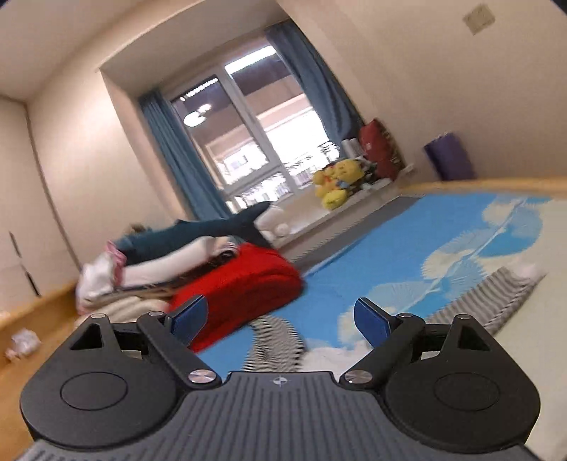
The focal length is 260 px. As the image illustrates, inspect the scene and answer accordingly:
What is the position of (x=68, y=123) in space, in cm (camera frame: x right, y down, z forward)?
(-157.2, -83.7, 134.8)

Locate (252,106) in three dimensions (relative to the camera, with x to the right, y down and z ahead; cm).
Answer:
(-27.9, -121.9, 227.3)

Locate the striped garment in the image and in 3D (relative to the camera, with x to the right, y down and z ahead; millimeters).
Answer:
(496, 294), at (454, 121, 418)

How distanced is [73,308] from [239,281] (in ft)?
3.583

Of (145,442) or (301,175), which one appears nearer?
(145,442)

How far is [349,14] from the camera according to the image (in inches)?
49.02

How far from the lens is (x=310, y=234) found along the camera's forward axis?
1.541 meters

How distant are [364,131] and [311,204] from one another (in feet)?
2.253

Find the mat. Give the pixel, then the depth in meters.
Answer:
[407, 248], 0.884 meters

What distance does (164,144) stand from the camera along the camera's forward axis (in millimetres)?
2024

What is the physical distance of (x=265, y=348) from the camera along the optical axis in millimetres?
750

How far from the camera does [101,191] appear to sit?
1450 mm

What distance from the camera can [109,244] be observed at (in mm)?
1173

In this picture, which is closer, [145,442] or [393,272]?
[145,442]

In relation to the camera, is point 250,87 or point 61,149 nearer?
point 61,149

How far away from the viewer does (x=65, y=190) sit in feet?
4.640

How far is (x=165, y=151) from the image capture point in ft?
6.620

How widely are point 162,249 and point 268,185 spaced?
1.389 m

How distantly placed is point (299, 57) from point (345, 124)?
749mm
